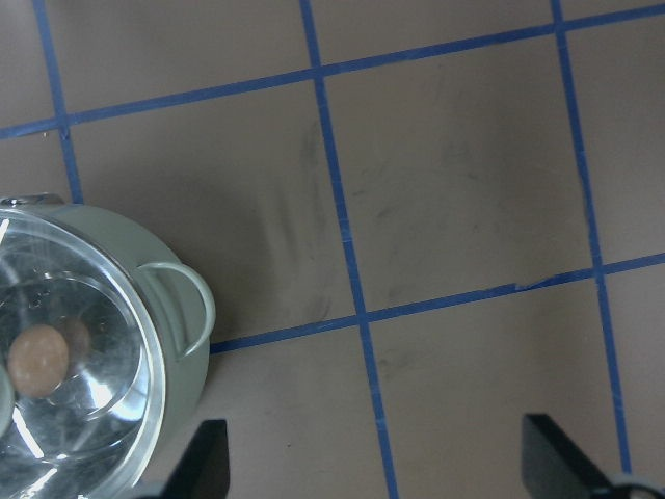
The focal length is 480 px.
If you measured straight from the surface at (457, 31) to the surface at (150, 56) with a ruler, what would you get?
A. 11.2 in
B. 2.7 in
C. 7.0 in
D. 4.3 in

A

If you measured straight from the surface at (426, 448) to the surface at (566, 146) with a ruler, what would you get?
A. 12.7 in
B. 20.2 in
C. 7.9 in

A

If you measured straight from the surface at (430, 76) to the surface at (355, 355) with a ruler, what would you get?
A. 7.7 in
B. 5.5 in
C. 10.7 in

C

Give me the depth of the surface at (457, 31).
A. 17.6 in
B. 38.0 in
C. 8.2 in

A

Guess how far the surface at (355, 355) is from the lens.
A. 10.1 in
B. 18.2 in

B

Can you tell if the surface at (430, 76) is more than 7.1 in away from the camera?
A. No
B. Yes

B

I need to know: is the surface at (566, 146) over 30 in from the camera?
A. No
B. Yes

A

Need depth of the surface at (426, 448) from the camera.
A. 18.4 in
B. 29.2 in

A

